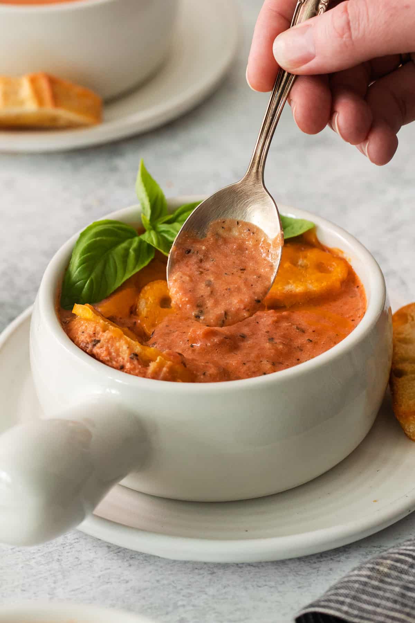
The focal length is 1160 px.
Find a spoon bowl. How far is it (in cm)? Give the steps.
Pixel: (237, 209)
Edges: (183, 224), (277, 209)
Span in pixels = sqrt((277 - 183)^2 + (224 - 209)^2) = 95 px
Actual span ≈ 3.5 cm
Distance from the camera = focal length * actual span / span in pixels = 1160 * 3.5 / 95 = 42.7 cm
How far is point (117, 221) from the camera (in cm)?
43.2
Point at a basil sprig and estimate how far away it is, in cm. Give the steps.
Pixel: (131, 248)
Edges: (64, 276), (310, 222)
Span in pixels = sqrt((310 - 64)^2 + (276 - 222)^2) = 252 px
Actual span ≈ 9.2 cm
Distance from the camera = focal length * actual span / span in pixels = 1160 * 9.2 / 252 = 42.3 cm
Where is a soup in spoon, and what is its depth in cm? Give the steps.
Pixel: (222, 272)
Edges: (176, 307), (267, 236)
Span in pixels = sqrt((267 - 176)^2 + (307 - 236)^2) = 115 px
Actual span ≈ 4.1 cm
Distance from the camera = focal length * actual span / span in pixels = 1160 * 4.1 / 115 = 41.4 cm
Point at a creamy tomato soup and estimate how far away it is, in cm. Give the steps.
Pixel: (234, 348)
Edges: (77, 343), (363, 301)
Span in pixels = sqrt((363 - 77)^2 + (343 - 301)^2) = 289 px
Actual span ≈ 9.8 cm
Distance from the camera = focal length * actual span / span in pixels = 1160 * 9.8 / 289 = 39.3 cm
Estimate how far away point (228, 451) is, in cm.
36.3
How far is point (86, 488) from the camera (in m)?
0.339
